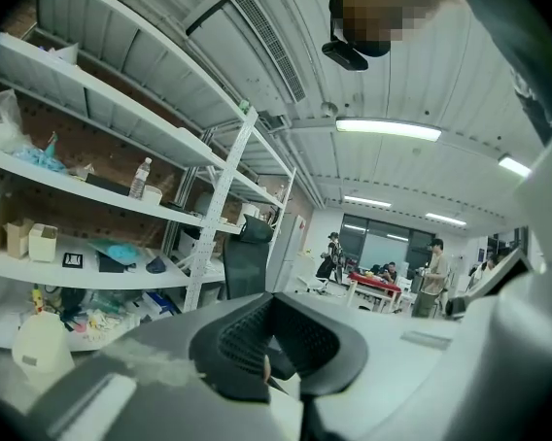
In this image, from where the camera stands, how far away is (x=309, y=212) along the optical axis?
468.3 cm

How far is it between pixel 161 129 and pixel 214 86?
44.0 centimetres

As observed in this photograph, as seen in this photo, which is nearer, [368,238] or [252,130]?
[252,130]

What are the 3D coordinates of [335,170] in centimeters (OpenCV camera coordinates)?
(131.7, -108.8, 300.8)

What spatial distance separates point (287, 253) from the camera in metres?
2.348

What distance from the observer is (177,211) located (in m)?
0.746

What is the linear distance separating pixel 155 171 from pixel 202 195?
0.491 m

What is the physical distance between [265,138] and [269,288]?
7.990 ft

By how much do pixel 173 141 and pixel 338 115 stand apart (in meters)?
1.968

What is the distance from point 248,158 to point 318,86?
3.968ft

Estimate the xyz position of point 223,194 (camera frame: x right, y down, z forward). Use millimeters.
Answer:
(-360, -176, 948)

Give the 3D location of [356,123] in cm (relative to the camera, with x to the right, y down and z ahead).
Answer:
(86.7, -102.0, 129.0)

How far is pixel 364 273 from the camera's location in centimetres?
226.6

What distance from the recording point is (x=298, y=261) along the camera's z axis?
8.641 feet

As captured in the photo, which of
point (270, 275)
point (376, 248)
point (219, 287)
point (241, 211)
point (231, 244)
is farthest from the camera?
point (376, 248)

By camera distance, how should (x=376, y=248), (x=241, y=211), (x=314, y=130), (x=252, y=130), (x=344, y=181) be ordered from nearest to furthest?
1. (x=252, y=130)
2. (x=241, y=211)
3. (x=314, y=130)
4. (x=344, y=181)
5. (x=376, y=248)

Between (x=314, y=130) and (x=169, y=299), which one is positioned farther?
(x=314, y=130)

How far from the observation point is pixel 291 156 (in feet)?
7.883

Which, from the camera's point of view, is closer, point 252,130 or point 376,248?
point 252,130

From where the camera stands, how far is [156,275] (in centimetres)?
69.9

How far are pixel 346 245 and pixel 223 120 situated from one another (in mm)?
4672

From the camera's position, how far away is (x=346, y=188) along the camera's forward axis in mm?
3489

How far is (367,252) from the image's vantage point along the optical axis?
4234 millimetres
